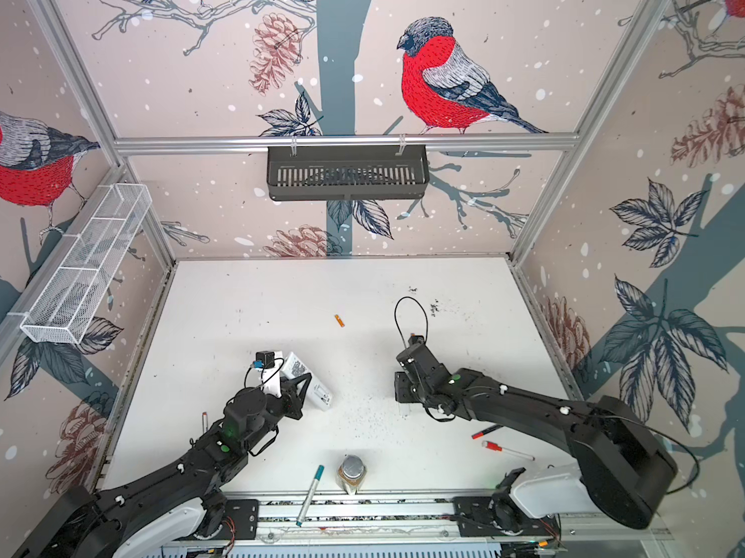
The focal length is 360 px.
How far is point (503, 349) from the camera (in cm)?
100.8
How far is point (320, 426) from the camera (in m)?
0.88
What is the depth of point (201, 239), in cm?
124.7
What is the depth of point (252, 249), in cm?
127.6
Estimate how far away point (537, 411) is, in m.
0.51
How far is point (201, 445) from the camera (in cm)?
62.5
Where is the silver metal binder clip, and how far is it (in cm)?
(352, 470), 70.7 cm
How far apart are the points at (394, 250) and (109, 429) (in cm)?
99.3
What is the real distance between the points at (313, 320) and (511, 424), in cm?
62.9
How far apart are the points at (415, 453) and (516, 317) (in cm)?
53.0
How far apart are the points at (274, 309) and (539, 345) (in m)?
0.77
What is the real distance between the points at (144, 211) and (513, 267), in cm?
118.7
